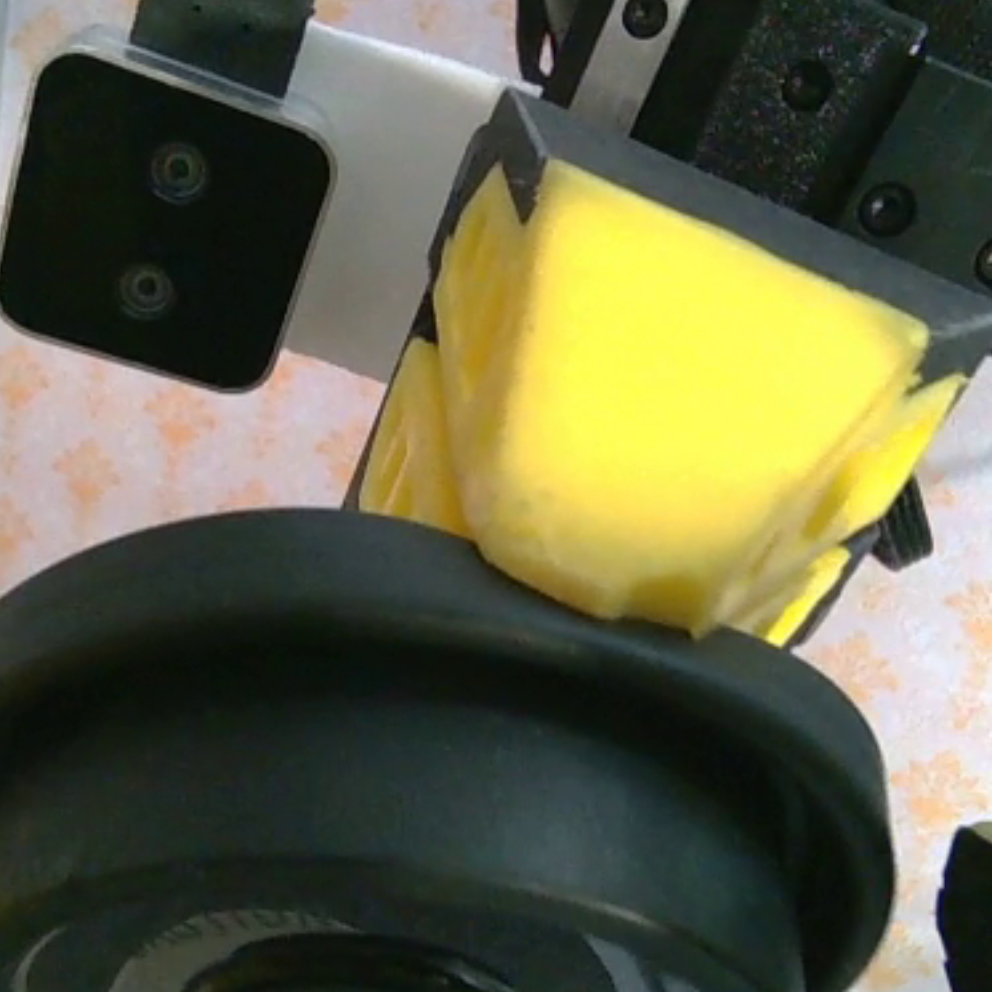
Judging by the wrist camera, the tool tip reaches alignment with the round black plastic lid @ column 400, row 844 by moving up.
